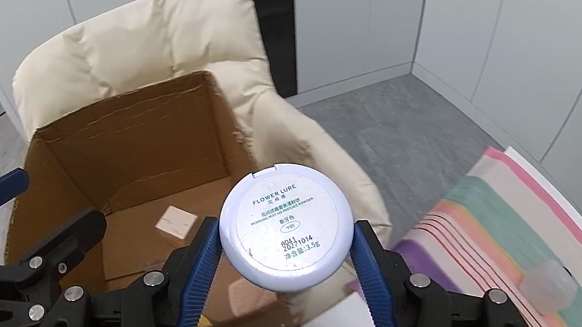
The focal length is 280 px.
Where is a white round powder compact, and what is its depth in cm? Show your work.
Position in the image: (286, 230)
Endpoints: (224, 253), (349, 204)
Apparent size = sqrt((349 - 224)^2 + (253 - 204)^2) = 134 px
Real size ≈ 5.5 cm
Distance = focal length * real size / apparent size = 280 * 5.5 / 134 = 11.5 cm
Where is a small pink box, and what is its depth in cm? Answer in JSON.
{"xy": [176, 220], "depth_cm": 37.7}
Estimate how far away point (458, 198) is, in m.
0.39
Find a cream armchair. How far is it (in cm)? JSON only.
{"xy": [145, 46], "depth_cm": 46.0}
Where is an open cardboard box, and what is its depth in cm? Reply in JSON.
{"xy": [67, 156], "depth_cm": 33.6}
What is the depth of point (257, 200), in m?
0.12
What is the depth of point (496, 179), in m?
0.41
